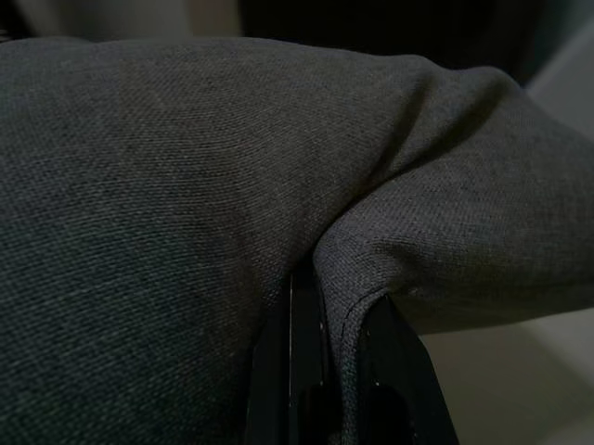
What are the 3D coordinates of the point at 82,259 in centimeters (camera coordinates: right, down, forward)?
(-3.5, 0.7, 6.1)

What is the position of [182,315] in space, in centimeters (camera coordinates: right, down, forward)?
(-1.9, 1.7, 6.3)

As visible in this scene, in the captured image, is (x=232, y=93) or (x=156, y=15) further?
(x=156, y=15)

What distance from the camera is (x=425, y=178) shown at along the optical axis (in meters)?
0.102

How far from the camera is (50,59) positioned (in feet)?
0.276

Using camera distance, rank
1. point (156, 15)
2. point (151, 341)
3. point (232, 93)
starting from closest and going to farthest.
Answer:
point (151, 341), point (232, 93), point (156, 15)

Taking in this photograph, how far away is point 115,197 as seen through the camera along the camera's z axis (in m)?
0.066

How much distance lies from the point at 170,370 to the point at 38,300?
0.023 m

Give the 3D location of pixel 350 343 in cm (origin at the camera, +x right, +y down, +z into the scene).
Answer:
(1.0, 2.4, 7.2)

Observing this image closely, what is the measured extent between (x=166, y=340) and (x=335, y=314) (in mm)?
33

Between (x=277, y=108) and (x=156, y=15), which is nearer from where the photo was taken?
(x=277, y=108)

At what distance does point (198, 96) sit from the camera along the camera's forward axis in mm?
85

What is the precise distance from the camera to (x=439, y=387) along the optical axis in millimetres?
64

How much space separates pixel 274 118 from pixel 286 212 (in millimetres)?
25

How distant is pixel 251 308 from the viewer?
7.7 cm

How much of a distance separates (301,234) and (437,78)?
0.075 metres

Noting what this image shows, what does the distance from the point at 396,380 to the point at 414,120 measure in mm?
76

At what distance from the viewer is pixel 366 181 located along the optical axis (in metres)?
0.099

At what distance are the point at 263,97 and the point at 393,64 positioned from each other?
52 mm

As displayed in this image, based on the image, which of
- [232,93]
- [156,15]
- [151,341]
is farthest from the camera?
[156,15]

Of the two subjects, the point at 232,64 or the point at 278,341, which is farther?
the point at 232,64

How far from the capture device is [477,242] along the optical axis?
0.091 meters

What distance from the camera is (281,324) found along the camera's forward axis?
0.246 ft
